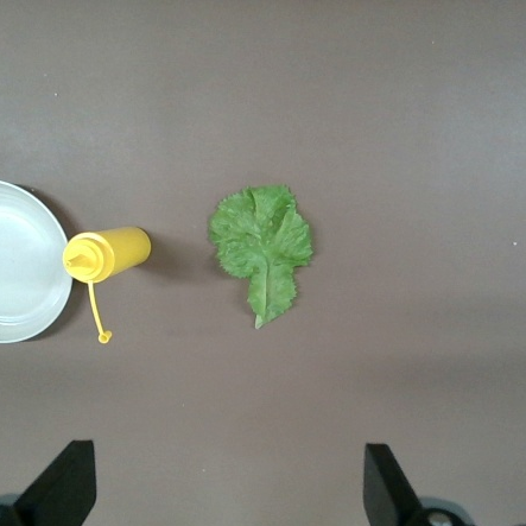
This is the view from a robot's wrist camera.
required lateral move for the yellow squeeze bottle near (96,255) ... Left.
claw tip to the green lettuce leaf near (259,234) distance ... 39.5 cm.
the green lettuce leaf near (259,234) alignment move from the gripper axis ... 0.9 cm right and 7.7 cm up.
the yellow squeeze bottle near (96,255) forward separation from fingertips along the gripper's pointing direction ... 26.1 cm.
